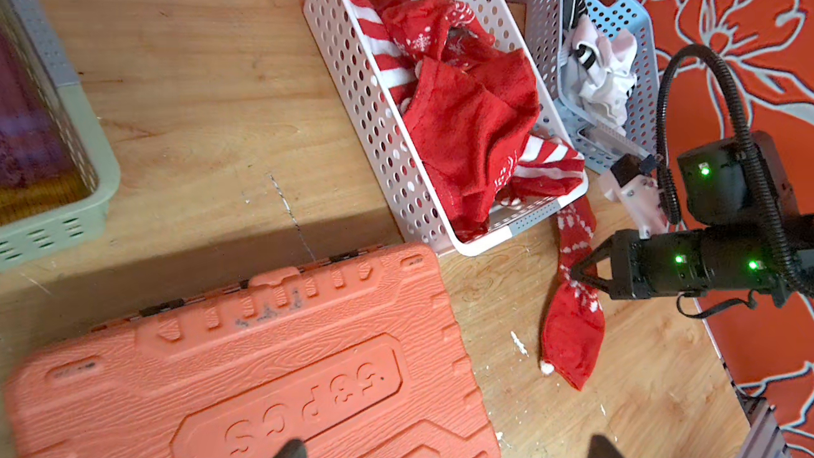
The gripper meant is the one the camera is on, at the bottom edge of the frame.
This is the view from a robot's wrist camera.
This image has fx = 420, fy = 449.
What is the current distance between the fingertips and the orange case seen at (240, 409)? 203mm
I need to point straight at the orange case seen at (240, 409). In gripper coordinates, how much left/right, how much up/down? left by 121mm, then down by 118mm
